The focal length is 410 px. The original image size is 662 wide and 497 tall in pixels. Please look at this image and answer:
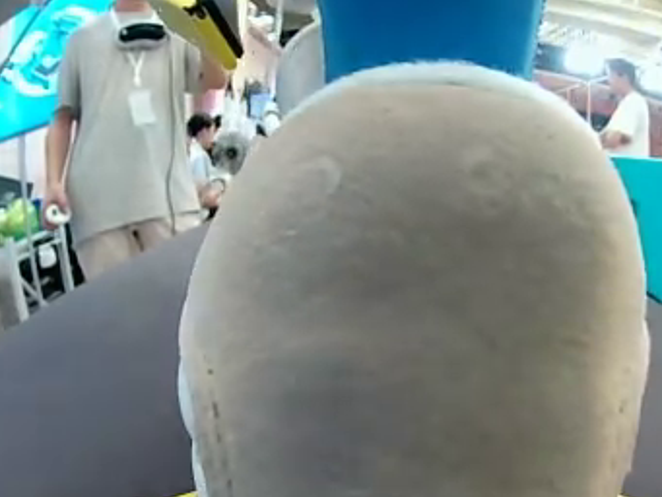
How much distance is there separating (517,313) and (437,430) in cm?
1.6

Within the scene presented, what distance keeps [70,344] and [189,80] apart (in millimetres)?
1082

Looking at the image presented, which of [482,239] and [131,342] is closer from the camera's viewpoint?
[482,239]

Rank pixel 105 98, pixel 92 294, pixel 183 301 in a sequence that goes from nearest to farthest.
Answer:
pixel 183 301 → pixel 92 294 → pixel 105 98

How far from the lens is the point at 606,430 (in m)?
0.040

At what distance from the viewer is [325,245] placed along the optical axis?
0.045 meters

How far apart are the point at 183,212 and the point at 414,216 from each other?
1163 mm

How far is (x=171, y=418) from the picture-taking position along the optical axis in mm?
179

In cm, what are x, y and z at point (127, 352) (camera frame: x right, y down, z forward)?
(-14.6, 6.4, 25.6)

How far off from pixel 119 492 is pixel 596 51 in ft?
22.955

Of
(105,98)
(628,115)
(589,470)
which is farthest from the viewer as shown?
(628,115)

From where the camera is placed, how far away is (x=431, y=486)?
0.131 ft

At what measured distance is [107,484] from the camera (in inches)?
5.19

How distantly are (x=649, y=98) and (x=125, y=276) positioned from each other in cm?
680.6

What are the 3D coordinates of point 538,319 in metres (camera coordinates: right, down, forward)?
(0.023, 0.007, 0.040)

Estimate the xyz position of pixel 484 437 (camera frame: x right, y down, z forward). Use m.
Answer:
(0.017, 0.021, 0.040)

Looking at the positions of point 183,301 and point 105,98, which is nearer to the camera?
point 183,301

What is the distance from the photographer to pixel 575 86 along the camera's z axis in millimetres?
5139

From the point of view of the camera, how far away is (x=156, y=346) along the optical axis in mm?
262

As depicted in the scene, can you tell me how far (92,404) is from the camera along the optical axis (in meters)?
0.192

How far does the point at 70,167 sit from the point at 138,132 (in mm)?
208

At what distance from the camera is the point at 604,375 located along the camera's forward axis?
0.040 meters

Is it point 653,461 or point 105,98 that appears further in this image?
point 105,98
